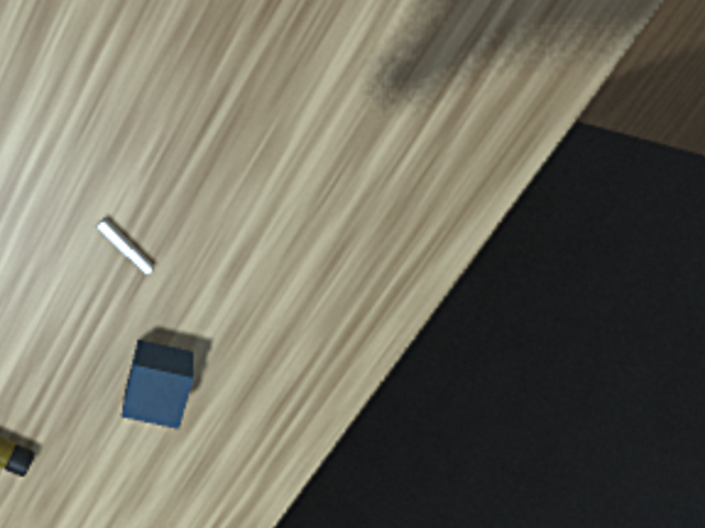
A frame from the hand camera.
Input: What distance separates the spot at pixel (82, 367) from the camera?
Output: ~35.6 cm
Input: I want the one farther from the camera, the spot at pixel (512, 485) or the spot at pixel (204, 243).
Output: The spot at pixel (512, 485)
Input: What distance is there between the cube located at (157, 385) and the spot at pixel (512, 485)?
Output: ~57.7 cm
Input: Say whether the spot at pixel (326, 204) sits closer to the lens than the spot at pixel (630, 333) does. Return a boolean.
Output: True
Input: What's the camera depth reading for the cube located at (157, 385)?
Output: ~33.7 cm
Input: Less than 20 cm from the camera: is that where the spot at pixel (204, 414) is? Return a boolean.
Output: False
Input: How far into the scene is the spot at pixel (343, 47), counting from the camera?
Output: ~33.5 cm
